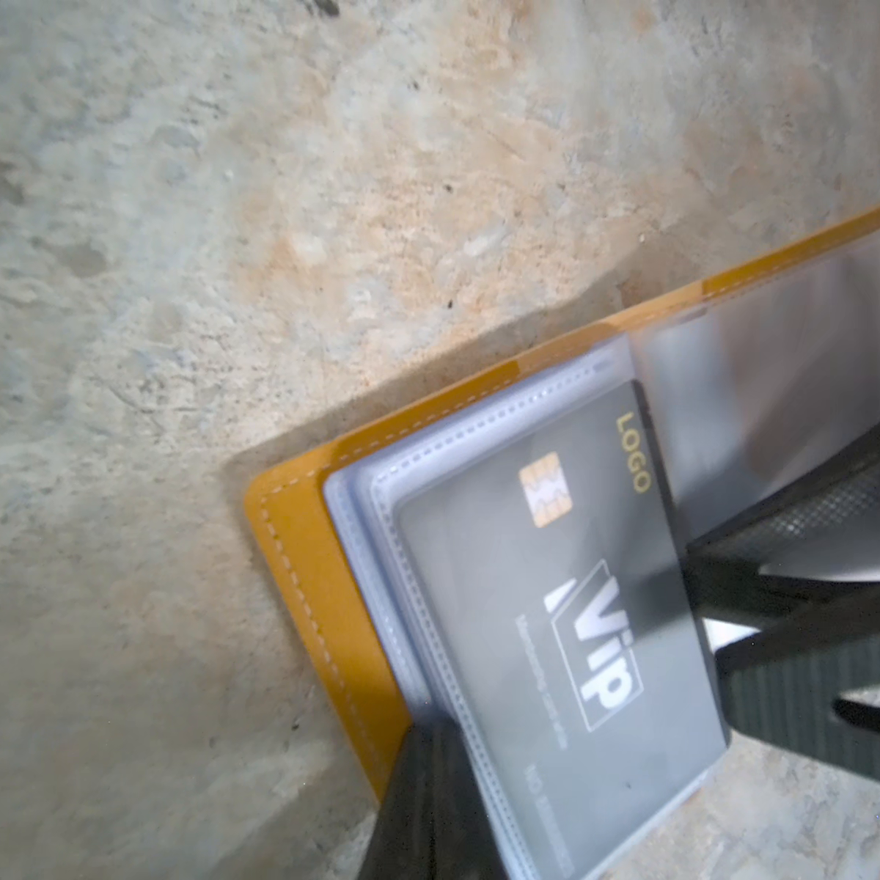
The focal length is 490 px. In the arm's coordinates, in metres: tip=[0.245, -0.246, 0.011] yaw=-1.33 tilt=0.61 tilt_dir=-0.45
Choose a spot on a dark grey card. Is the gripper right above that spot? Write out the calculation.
Dark grey card: pixel (512, 624)
Where the gripper would land: (410, 735)
Error right in the picture ~ 0.012 m
Error up in the picture ~ 0.025 m
Picture right, in the arm's axes = (cos(yaw), sin(yaw)) = (cos(-1.33), sin(-1.33)) = (0.238, -0.971)
Picture up, in the arm's axes = (-sin(yaw), cos(yaw)) = (0.971, 0.238)
Move = error right * picture right + error up * picture up = 0.012 * (0.238, -0.971) + 0.025 * (0.971, 0.238) = (0.027, -0.006) m
New position = tip + move = (0.245, -0.246) + (0.027, -0.006) = (0.272, -0.252) m
Distance to move = sqrt(0.027**2 + (-0.006)**2) = 0.028 m
Lined up (within 0.02 m)? 0.028 >= 0.02, so no
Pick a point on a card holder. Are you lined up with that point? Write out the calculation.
Card holder: pixel (314, 580)
Where the gripper would land: (410, 735)
Error right in the picture ~ -0.021 m
Error up in the picture ~ 0.033 m
Picture right, in the arm's axes = (cos(yaw), sin(yaw)) = (cos(-1.33), sin(-1.33)) = (0.238, -0.971)
Picture up, in the arm's axes = (-sin(yaw), cos(yaw)) = (0.971, 0.238)
Move = error right * picture right + error up * picture up = -0.021 * (0.238, -0.971) + 0.033 * (0.971, 0.238) = (0.027, 0.028) m
New position = tip + move = (0.245, -0.246) + (0.027, 0.028) = (0.272, -0.218) m
Distance to move = sqrt(0.027**2 + 0.028**2) = 0.039 m
Lined up (within 0.02 m)? 0.039 >= 0.02, so no
